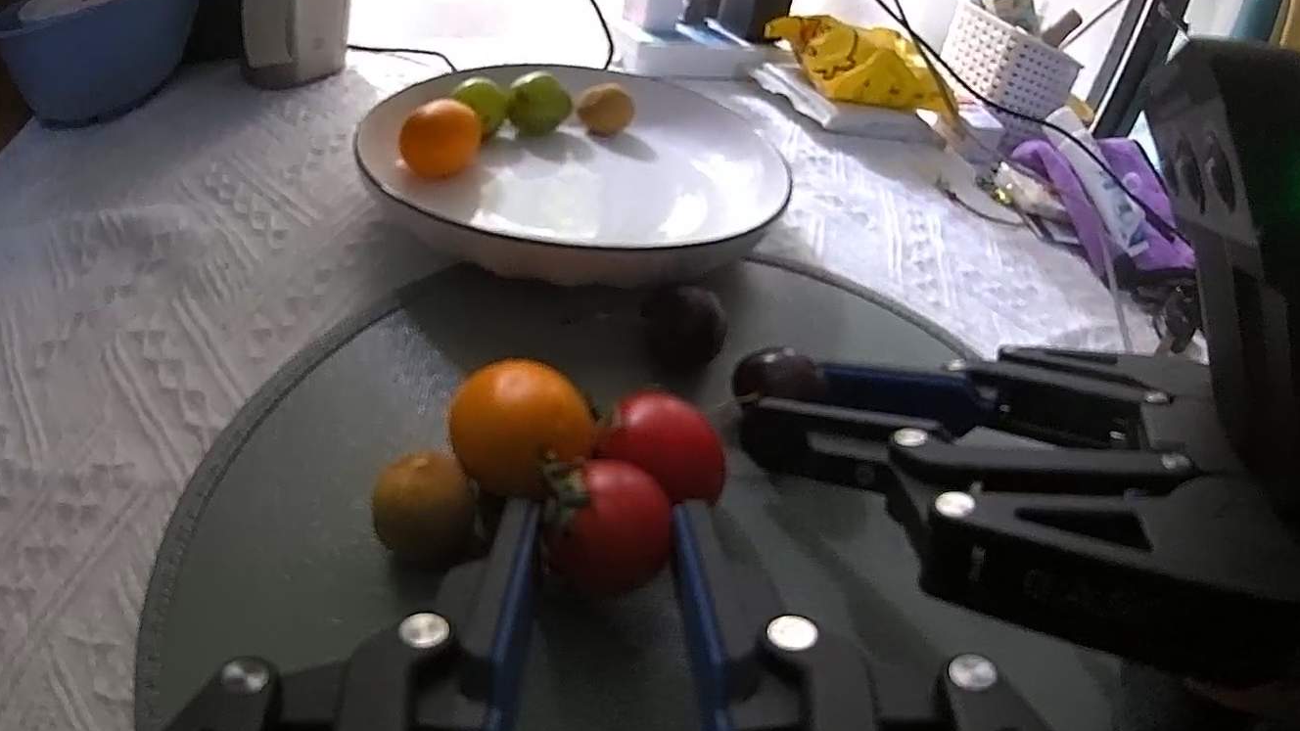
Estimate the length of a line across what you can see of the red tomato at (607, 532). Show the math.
True size ≈ 2.7 cm
Opposite edges: (598, 595), (619, 461)
Size in pixels = √((619 − 598)² + (595 − 461)²) = 136 px
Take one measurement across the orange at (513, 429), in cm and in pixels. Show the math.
True size ≈ 3.1 cm
Opposite edges: (462, 470), (572, 383)
Size in pixels = √((572 − 462)² + (470 − 383)²) = 140 px
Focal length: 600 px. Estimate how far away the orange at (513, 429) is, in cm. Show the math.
Distance = focal length × true size / size in pixels = 600 × 3.1 / 140 = 13.3 cm
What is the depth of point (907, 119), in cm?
36.2
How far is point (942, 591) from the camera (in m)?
0.087
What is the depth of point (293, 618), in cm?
11.6
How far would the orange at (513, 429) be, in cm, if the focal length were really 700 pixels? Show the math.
Distance = focal length × true size / size in pixels = 700 × 3.1 / 140 = 15.5 cm
